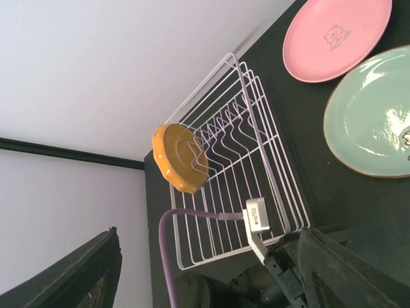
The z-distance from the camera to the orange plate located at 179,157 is 24 inches.
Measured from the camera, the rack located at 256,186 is 22 inches away.
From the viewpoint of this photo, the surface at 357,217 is 16 inches away.
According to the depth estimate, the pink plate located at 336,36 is 19 inches from the camera.
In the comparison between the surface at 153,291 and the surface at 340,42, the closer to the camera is the surface at 340,42.
